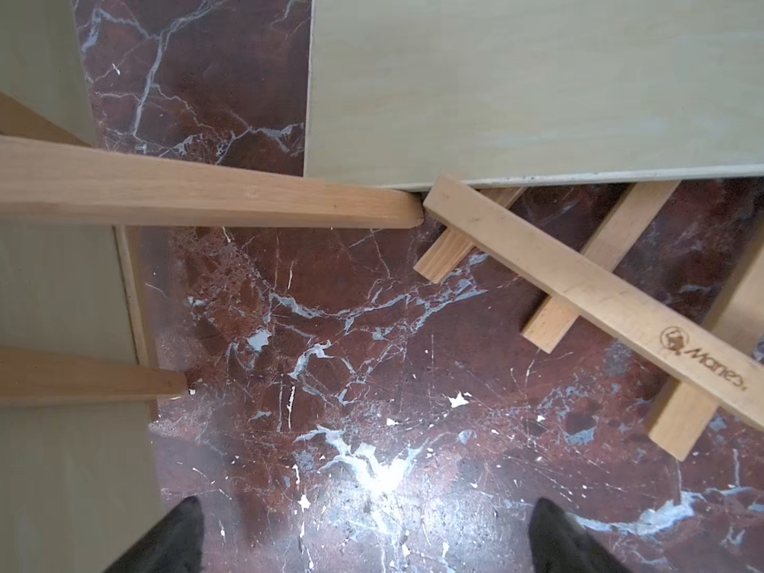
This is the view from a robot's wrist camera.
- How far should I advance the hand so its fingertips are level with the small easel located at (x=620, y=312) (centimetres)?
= 8.9
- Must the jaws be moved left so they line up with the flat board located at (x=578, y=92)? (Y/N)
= N
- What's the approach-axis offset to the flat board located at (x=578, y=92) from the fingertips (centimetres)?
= 15.5
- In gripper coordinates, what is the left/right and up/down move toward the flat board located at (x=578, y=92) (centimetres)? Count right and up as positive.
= (11.3, 10.3)
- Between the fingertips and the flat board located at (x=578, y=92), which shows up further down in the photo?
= the fingertips
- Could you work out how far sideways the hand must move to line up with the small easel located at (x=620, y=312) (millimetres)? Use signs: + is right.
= 122
